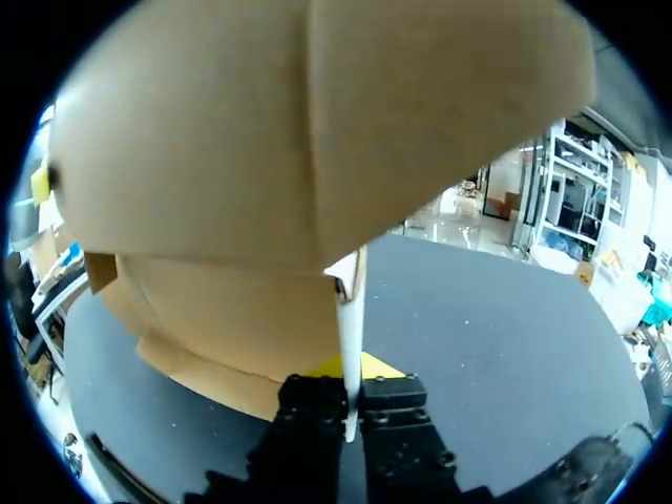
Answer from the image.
(1) how much further is point (464, 341) than point (274, 340) from the cam
Answer in centimetres. No need to be exact.
Solution: ~10 cm
(2) Depth of point (499, 345) from the viewer, in centimetres? No need to be exact.
Solution: ~21 cm
(3) What depth does the camera see point (381, 402) at, in centimetres? No need to be exact.
Solution: ~7 cm
(4) Give me the range from the camera to point (470, 286). Answer in centimetres. No need to be exact.
Solution: ~32 cm
(5) How far is point (470, 286) from point (381, 402), in centimetres? No need to be exact.
Solution: ~32 cm
